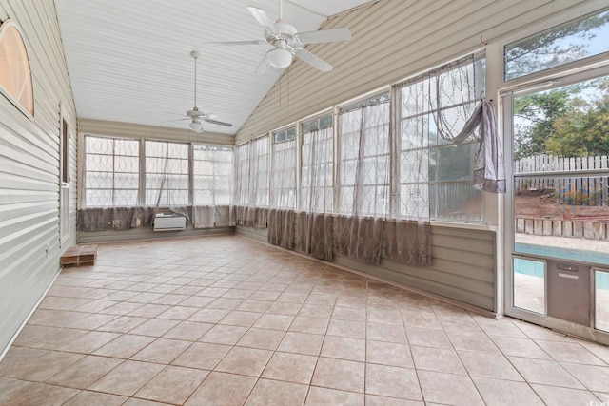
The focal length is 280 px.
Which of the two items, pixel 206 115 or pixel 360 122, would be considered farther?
pixel 206 115

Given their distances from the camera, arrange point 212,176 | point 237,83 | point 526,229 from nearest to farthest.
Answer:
point 526,229 < point 237,83 < point 212,176

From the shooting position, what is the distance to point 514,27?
2.57 metres

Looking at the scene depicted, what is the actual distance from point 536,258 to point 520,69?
1764 millimetres

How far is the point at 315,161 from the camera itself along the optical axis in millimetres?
4969

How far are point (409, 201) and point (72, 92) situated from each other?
705 cm

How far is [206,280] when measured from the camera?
3.97 metres

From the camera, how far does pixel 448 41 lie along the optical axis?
3068 millimetres

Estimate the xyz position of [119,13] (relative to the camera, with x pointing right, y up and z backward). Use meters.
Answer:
(-2.88, 2.94, -4.33)

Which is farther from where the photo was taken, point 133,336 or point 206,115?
point 206,115

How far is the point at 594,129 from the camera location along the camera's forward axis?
2252 mm

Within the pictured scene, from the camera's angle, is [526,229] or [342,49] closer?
[526,229]

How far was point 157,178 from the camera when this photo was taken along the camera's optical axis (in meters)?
7.56

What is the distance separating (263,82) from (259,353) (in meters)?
5.80

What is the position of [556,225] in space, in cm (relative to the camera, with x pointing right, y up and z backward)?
(225, -20, -249)

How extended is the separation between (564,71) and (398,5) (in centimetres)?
214

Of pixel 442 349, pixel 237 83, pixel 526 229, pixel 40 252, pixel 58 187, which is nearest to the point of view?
pixel 442 349

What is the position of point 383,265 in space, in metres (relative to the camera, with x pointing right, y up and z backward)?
(1.08, -0.87, -3.84)

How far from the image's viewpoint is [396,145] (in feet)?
11.7

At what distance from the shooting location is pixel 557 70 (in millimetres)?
2379

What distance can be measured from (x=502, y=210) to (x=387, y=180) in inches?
52.5

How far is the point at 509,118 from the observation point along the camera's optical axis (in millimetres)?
2689

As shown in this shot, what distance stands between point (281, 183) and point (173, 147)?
149 inches
